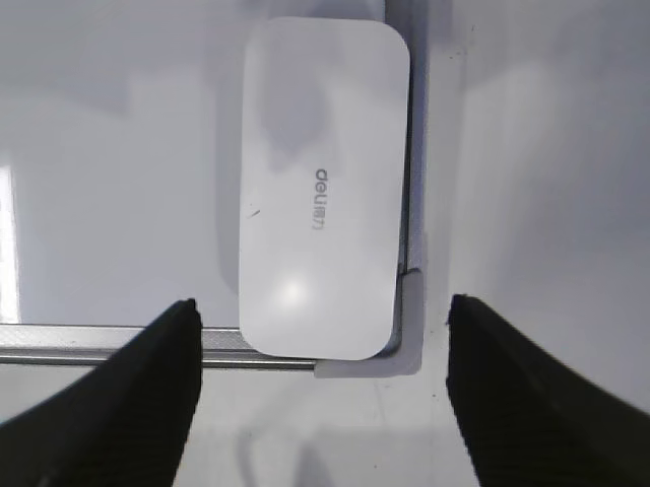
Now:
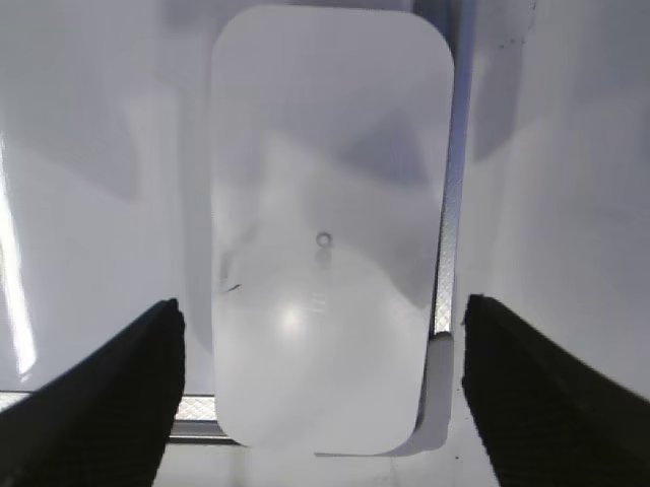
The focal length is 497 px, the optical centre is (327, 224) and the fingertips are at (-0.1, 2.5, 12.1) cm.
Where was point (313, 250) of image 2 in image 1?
[313, 182]
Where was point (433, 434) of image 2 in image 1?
[410, 357]
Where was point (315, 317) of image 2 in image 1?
[314, 236]
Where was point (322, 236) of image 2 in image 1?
[320, 171]
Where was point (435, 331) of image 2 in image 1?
[407, 267]
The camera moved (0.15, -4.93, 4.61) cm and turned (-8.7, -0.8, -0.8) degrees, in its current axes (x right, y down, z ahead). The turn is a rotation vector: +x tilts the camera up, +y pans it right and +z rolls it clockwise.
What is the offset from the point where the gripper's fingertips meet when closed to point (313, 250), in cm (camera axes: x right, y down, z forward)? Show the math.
Match in image 1: (313, 182)
Lens distortion: small
Without the rotation = (313, 182) rotated by (8.7, 0.8, 0.8) degrees = (321, 104)
Disparity in y = 104 - 250 = -146 px
Pixels from centre = 104 - 224 = -120 px
Depth = (focal length * move down - pixels from centre * move ahead) / disparity = (497 * (-4.93) - (-120) * 4.61) / (-146) = (-2450.21 - (-553.2)) / (-146) = -1897.01 / (-146) = 13.0 cm
Right of the camera = (x - centre x) * depth / focal length = (313 - 327) * 13.0 / 497 = -0.4 cm
Down from the camera = (y - centre y) * depth / focal length = (250 - 224) * 13.0 / 497 = 0.7 cm
From the fingertips = (right, down, depth) - fingertips = (-0.4, 0.7, 13.0) - (-0.1, 2.5, 12.1) = (-0.3, -1.8, 0.9) cm
Between the fingers? no
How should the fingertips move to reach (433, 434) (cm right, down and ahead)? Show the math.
Match in image 1: (410, 357)
Lens distortion: small
Without the rotation = (410, 357) rotated by (8.7, 0.8, 0.8) degrees = (413, 280)
Disparity in y = 280 - 434 = -154 px
Pixels from centre = 280 - 224 = 56 px
Depth = (focal length * move down - pixels from centre * move ahead) / disparity = (497 * (-4.93) - 56 * 4.61) / (-154) = (-2450.21 - 258.16) / (-154) = -2708.37 / (-154) = 17.6 cm
Right of the camera = (x - centre x) * depth / focal length = (433 - 327) * 17.6 / 497 = 3.8 cm
Down from the camera = (y - centre y) * depth / focal length = (434 - 224) * 17.6 / 497 = 7.4 cm
From the fingertips = (right, down, depth) - fingertips = (3.8, 7.4, 17.6) - (-0.1, 2.5, 12.1) = (3.9, 4.9, 5.5) cm
Between the fingers? no
